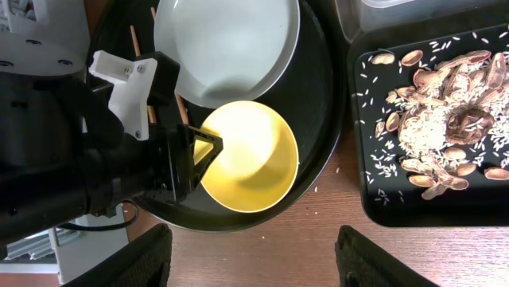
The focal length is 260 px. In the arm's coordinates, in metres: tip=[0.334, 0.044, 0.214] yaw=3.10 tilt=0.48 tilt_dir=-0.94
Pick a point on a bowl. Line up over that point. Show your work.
Bowl: at (248, 179)
Going straight down, the gripper lands at: (309, 163)
Gap right in the image ~ -0.074 m
Gap up in the image ~ -0.025 m
Image right, in the arm's axes = (cos(yaw), sin(yaw)) = (cos(3.10), sin(3.10)) = (-0.999, 0.042)
Image up, in the arm's axes = (-sin(yaw), cos(yaw)) = (-0.042, -0.999)
Move = gap right * image right + gap up * image up = -0.074 * (-0.999, 0.042) + (-0.025) * (-0.042, -0.999) = (0.075, 0.022) m
New position = tip + move = (0.334, 0.044) + (0.075, 0.022) = (0.409, 0.066) m
Length of the move = sqrt(0.075**2 + 0.022**2) = 0.078 m
Lined up to begin with (within 0.02 m)? 0.078 >= 0.02, so no
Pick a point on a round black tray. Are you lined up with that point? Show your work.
Round black tray: at (306, 96)
Going straight down, the gripper lands at: (309, 163)
Gap right in the image ~ -0.005 m
Gap up in the image ~ 0.076 m
Image right, in the arm's axes = (cos(yaw), sin(yaw)) = (cos(3.10), sin(3.10)) = (-0.999, 0.042)
Image up, in the arm's axes = (-sin(yaw), cos(yaw)) = (-0.042, -0.999)
Move = gap right * image right + gap up * image up = -0.005 * (-0.999, 0.042) + 0.076 * (-0.042, -0.999) = (0.002, -0.076) m
New position = tip + move = (0.334, 0.044) + (0.002, -0.076) = (0.336, -0.032) m
Length of the move = sqrt(0.002**2 + (-0.076)**2) = 0.076 m
Lined up (within 0.02 m)? 0.076 >= 0.02, so no
